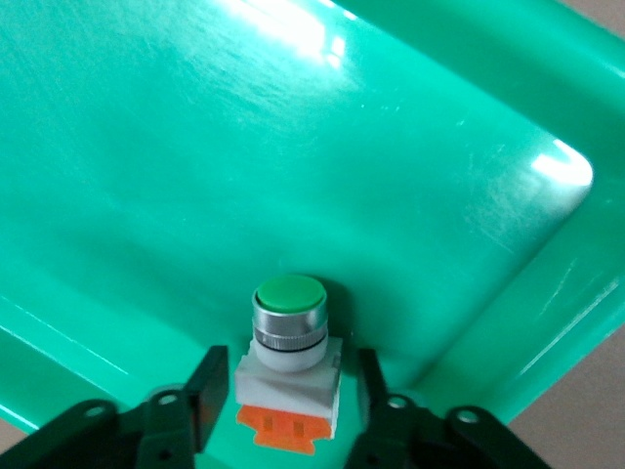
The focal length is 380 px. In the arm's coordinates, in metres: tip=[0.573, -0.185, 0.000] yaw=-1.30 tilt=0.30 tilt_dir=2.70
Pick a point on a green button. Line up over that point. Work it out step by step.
Green button: pixel (288, 366)
Going straight down, the gripper lands at: (291, 381)
Offset right in the image ≈ 0.006 m
Offset up in the image ≈ 0.025 m
Image right, in the arm's axes = (cos(yaw), sin(yaw)) = (cos(-1.30), sin(-1.30)) = (0.267, -0.964)
Image up, in the arm's axes = (-sin(yaw), cos(yaw)) = (0.964, 0.267)
Move = offset right × image right + offset up × image up = 0.006 × (0.267, -0.964) + 0.025 × (0.964, 0.267) = (0.026, 0.001) m
Goal = tip + move = (0.573, -0.185) + (0.026, 0.001) = (0.599, -0.184) m
Length of the move = √(0.026² + 0.001²) = 0.026 m
Lined up already (within 0.02 m)? 0.026 ≥ 0.02, so no
